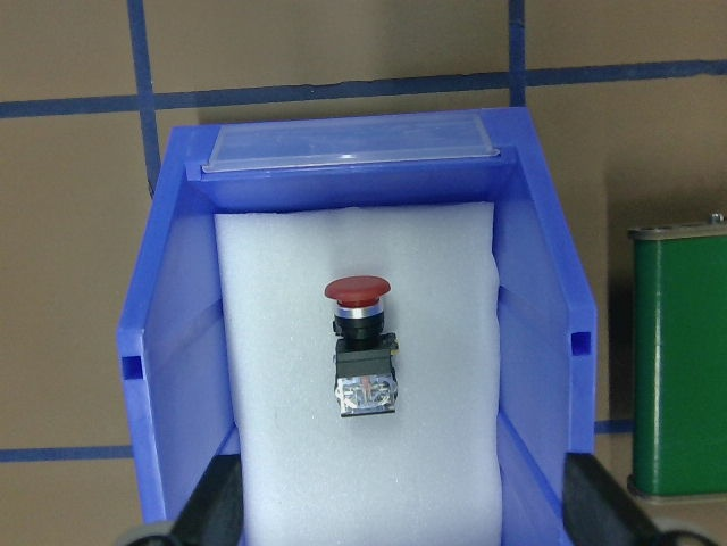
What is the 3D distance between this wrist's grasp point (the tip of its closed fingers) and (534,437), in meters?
0.14

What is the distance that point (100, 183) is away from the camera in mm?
346

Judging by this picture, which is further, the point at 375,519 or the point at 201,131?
the point at 375,519

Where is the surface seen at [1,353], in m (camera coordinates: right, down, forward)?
(-0.254, 0.054, 0.365)

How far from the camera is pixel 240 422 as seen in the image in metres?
0.34

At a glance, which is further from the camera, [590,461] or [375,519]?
[375,519]

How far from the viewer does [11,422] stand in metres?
0.37

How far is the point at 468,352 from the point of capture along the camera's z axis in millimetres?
333

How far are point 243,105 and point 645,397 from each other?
301 millimetres

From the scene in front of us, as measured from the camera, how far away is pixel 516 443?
301mm

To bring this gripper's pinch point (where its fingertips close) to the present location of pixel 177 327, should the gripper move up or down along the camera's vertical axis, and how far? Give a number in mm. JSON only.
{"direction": "up", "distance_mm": 32}

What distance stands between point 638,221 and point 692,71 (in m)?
0.10

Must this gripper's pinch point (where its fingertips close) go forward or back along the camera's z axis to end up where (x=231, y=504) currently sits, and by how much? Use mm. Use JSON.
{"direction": "back", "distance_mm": 27}

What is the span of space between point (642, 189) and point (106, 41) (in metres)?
0.36

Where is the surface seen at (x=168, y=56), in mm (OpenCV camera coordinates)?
(-125, -138, 333)

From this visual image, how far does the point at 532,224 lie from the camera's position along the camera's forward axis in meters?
0.26

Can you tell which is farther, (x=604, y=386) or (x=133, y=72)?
(x=604, y=386)

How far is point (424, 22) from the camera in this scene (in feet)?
1.08

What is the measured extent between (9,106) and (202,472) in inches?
10.34

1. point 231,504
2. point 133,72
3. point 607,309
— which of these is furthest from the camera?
point 607,309

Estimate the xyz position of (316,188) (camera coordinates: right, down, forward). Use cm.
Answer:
(-2.8, -4.9, 29.8)

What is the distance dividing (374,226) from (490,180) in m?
0.07

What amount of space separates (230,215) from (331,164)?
7.7 cm

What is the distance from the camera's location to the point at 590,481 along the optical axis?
0.13m

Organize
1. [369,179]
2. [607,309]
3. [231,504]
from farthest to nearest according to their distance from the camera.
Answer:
[607,309] > [369,179] > [231,504]

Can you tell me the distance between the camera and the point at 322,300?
1.076ft

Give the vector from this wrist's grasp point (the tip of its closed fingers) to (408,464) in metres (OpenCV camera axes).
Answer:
(0.015, 0.067, 0.186)
